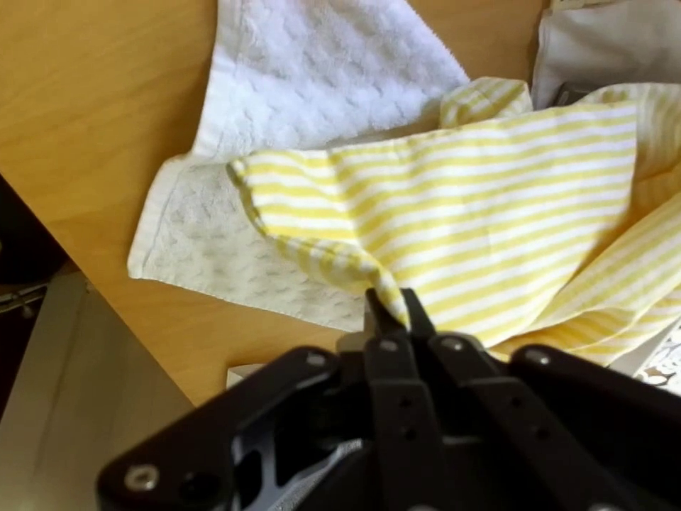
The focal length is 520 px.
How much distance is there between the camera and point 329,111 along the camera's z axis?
1.023 ft

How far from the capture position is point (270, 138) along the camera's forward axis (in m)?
0.317

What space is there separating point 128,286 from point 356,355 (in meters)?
0.319

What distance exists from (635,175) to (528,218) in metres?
0.086

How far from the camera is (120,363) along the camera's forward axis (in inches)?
45.42

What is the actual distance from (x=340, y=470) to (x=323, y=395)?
28mm

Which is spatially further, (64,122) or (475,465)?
(64,122)

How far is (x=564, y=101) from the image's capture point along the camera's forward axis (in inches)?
13.24

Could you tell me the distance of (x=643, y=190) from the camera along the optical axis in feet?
0.982

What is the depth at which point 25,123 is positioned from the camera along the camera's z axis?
11.58 inches

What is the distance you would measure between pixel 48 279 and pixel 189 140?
4.099 feet

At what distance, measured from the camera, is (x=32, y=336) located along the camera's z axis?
1.230 m

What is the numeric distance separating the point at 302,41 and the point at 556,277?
182 mm

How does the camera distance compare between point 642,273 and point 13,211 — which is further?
point 13,211

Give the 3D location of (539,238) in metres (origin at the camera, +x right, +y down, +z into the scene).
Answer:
(0.098, -0.009, 0.266)

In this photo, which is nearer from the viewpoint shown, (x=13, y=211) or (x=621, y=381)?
(x=621, y=381)

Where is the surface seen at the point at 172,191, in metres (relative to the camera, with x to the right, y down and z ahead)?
(-0.111, -0.042, 0.335)

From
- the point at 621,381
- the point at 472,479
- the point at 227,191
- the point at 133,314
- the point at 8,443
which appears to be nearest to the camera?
the point at 472,479

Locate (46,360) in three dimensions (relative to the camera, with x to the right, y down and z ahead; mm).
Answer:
(-694, 247, 1176)

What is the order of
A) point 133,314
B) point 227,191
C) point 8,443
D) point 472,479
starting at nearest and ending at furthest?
point 472,479 < point 227,191 < point 133,314 < point 8,443

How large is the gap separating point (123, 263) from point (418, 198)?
0.246 metres

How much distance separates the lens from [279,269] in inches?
15.27

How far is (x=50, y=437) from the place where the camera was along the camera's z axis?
1036 millimetres
